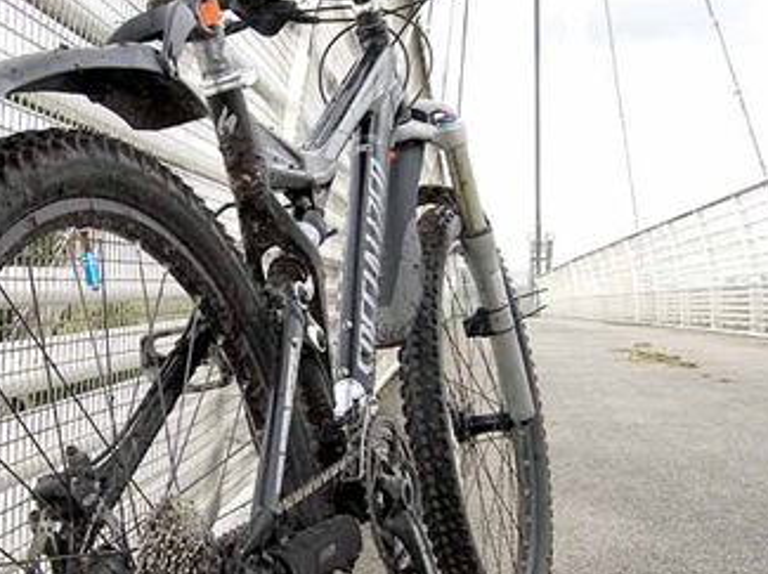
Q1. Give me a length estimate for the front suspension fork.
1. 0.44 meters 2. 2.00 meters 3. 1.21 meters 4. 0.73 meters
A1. 1.

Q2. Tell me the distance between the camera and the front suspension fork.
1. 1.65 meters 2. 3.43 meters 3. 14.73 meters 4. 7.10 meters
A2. 1.

